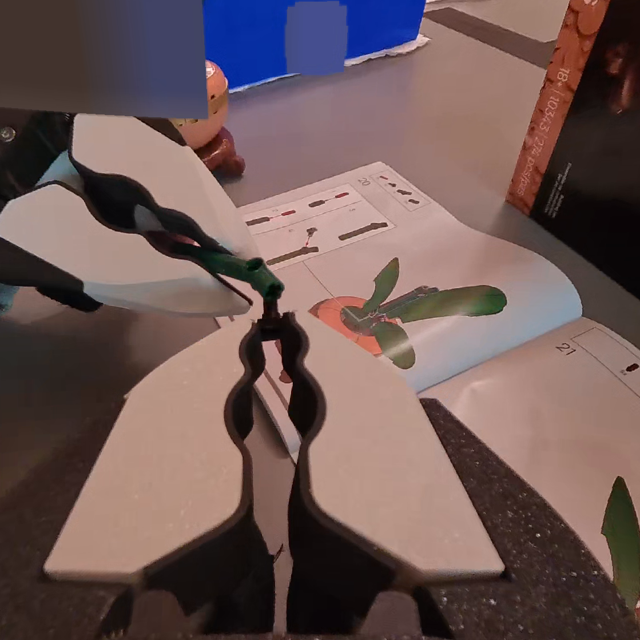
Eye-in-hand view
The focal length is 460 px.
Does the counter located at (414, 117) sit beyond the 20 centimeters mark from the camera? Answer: Yes
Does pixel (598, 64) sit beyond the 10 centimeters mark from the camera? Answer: Yes
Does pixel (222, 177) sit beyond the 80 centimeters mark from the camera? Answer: No
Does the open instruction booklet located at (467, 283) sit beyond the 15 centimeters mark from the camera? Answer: Yes
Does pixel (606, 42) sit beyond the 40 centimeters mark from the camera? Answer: No
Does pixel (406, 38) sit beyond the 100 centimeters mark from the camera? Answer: No
